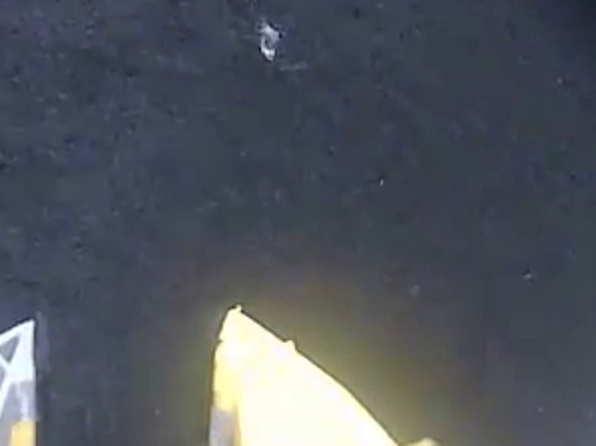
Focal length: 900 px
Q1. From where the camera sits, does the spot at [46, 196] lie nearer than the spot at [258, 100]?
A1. yes

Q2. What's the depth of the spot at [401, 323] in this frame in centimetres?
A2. roughly 22.9 cm

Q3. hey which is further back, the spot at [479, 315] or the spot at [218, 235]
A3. the spot at [479, 315]

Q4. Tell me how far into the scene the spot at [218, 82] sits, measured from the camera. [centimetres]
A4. roughly 22.2 cm

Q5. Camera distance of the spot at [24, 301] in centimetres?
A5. roughly 17.8 cm

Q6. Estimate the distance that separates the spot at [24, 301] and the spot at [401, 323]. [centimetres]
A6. roughly 9.5 cm

